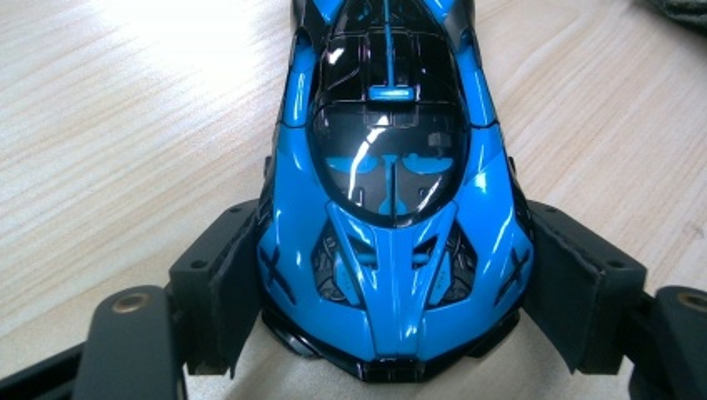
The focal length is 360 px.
Prompt: Camera distance of the spot at pixel 556,117?
Response: 13.6 cm

Prompt: How much distance separates the camera from the spot at pixel 315,74?
Response: 9.8 cm

Prompt: Checking: how far is the spot at pixel 401,222 from my camera right now?
Response: 8.0 cm

